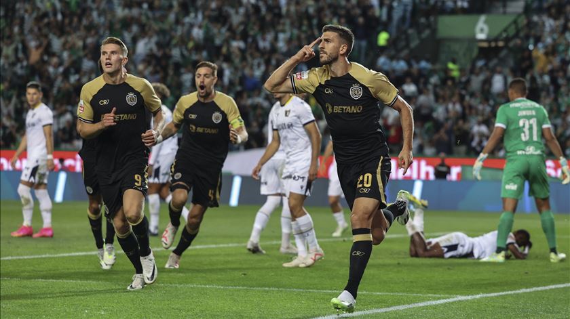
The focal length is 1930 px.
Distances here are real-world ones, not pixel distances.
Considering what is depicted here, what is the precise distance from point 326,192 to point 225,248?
75.4ft

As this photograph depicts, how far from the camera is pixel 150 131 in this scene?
63.2 feet

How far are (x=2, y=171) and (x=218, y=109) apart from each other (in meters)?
28.5

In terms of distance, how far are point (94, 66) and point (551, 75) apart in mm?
15093

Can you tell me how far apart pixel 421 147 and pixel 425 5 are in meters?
19.6

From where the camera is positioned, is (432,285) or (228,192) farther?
(228,192)

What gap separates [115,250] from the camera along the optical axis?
28.2 metres

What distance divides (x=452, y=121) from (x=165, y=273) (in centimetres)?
3637

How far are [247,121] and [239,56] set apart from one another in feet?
20.3

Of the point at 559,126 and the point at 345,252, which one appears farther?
the point at 559,126

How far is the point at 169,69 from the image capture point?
65375 millimetres

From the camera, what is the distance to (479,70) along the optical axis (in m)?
65.4

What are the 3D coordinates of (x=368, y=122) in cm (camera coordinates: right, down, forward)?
(76, -34, 1775)

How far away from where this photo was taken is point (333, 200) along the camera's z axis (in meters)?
35.7

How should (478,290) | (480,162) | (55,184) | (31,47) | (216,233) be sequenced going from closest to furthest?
(478,290)
(480,162)
(216,233)
(55,184)
(31,47)

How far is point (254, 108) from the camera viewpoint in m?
62.3

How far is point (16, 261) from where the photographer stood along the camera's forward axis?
987 inches

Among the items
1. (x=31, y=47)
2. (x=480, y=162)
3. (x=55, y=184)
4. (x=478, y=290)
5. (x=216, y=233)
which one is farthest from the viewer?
(x=31, y=47)

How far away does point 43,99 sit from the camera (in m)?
62.1

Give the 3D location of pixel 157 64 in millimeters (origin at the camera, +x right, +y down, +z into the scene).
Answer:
(-4287, -3201, 65187)

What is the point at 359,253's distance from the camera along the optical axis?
16734mm

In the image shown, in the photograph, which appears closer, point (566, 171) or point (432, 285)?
point (432, 285)

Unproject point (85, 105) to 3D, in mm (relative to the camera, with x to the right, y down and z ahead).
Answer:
(-2011, -546, 19469)
